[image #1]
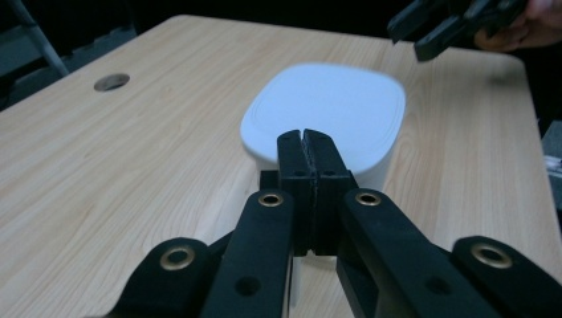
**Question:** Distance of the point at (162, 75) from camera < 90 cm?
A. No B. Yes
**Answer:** B

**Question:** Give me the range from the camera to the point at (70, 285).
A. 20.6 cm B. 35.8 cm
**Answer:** A

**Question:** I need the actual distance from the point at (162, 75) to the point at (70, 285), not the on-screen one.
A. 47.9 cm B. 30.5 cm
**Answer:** B

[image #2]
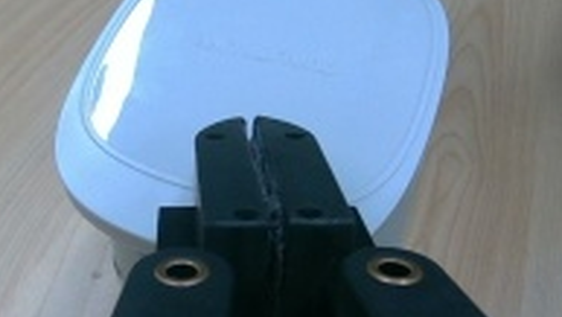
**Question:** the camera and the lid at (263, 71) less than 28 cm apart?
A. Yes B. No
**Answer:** A

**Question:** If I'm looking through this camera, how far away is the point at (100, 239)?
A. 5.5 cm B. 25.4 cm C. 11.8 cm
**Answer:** B

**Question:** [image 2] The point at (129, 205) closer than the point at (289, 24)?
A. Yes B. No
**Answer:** A

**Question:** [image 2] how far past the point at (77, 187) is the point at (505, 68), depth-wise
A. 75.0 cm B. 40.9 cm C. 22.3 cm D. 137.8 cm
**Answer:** C

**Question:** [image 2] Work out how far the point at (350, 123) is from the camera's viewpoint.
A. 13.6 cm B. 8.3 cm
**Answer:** A

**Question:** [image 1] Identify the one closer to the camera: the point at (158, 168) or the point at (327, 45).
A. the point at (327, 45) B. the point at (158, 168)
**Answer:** B

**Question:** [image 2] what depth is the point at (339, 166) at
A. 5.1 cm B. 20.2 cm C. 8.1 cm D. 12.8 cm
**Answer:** D

